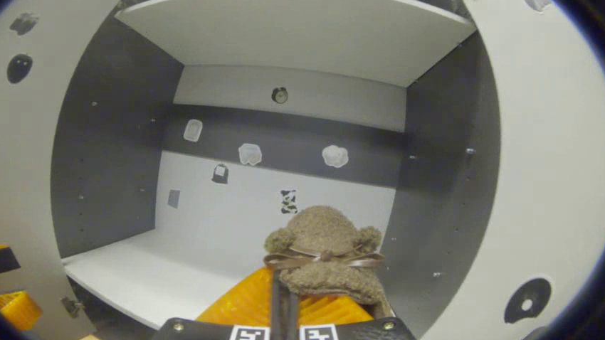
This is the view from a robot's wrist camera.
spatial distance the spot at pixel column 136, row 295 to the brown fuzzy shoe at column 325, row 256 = 28 centimetres
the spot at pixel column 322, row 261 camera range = 12 centimetres
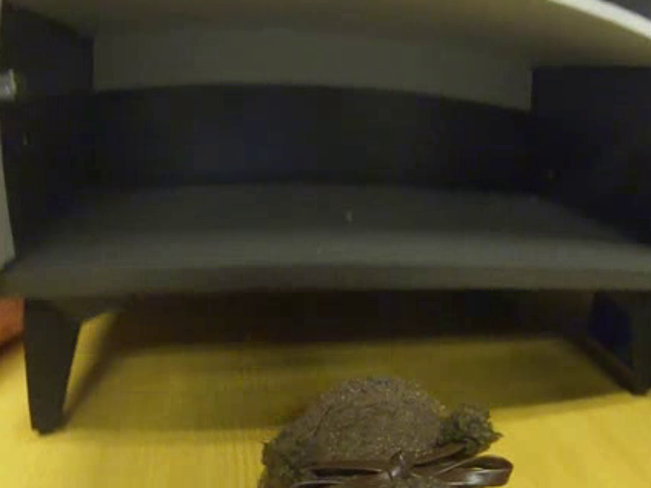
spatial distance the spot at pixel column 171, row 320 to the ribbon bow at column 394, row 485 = 32 centimetres
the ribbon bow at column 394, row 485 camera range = 13 centimetres
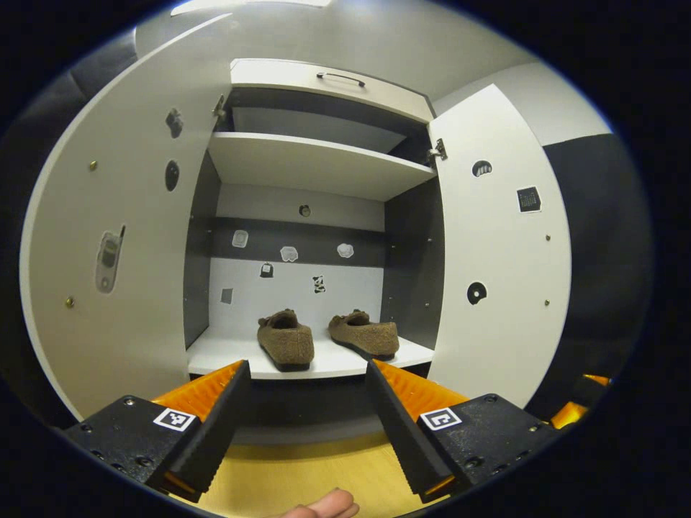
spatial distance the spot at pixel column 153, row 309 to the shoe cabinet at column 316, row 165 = 42 centimetres
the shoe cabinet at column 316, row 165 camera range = 45 centimetres
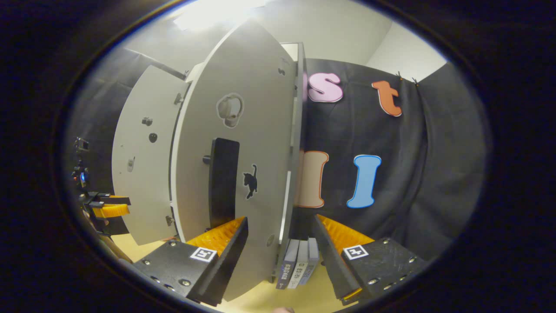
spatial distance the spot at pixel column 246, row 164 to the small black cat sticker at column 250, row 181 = 3 centimetres
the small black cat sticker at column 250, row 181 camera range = 21 centimetres
